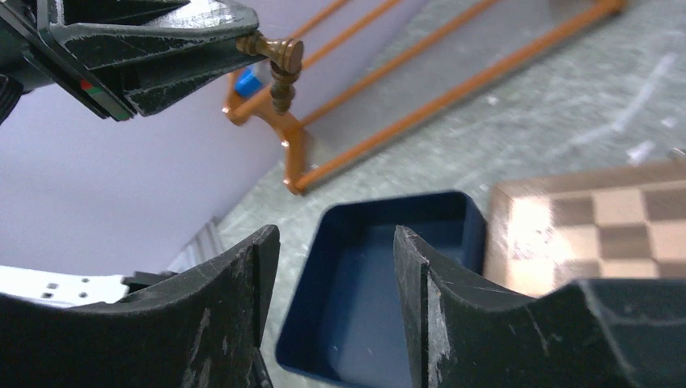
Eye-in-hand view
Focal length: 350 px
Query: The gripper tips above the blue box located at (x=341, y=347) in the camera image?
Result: Yes.
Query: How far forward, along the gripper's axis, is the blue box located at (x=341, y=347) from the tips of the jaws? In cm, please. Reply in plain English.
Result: The forward offset of the blue box located at (x=341, y=347) from the gripper's fingertips along the approach axis is 3.1 centimeters.
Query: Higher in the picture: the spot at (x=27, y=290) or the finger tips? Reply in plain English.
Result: The finger tips are higher in the picture.
